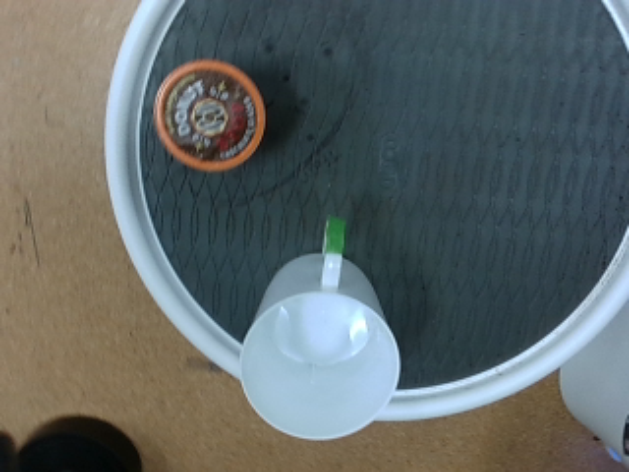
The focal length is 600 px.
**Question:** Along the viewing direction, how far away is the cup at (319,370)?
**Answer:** 13.3 in

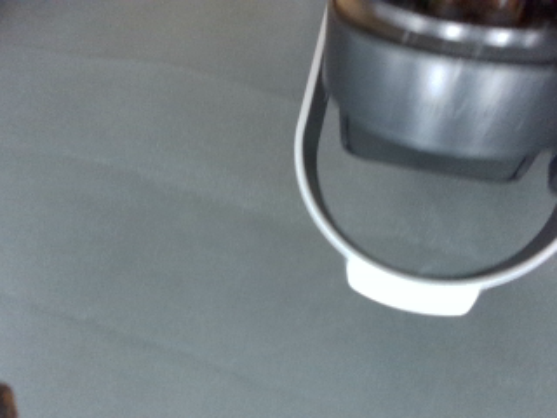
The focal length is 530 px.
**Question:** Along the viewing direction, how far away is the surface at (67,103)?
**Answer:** 21.7 in

